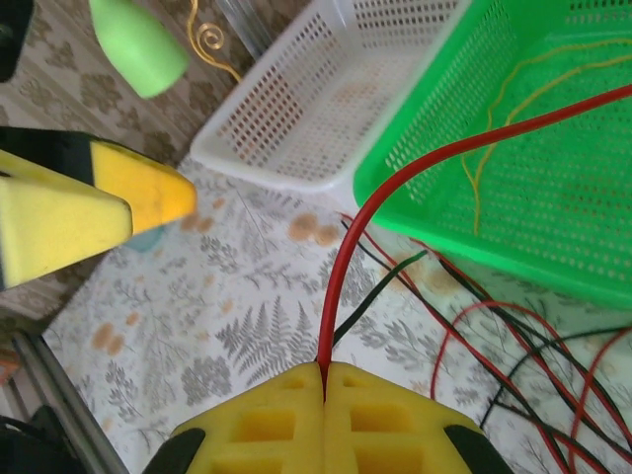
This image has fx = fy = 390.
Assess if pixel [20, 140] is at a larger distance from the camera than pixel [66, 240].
yes
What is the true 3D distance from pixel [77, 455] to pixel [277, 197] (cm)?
38.9
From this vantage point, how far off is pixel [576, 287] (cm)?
21.0
